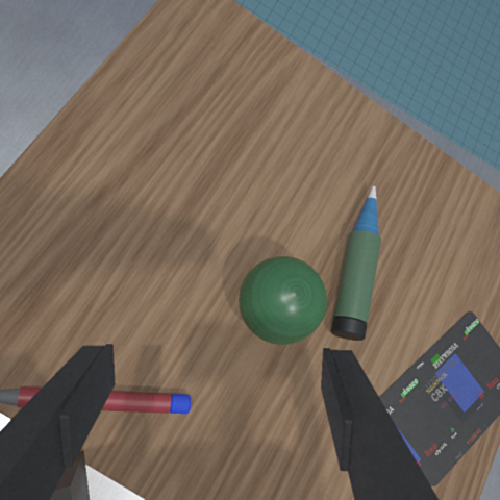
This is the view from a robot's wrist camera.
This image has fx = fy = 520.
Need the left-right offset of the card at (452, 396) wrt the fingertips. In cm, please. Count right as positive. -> 12.0
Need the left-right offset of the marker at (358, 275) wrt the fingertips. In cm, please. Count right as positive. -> 6.5
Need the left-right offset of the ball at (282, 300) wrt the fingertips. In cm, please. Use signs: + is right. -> 2.3
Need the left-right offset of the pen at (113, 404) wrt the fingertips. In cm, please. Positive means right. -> -5.3
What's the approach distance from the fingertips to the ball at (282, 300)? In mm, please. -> 75
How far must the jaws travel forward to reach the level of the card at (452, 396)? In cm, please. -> 11.4
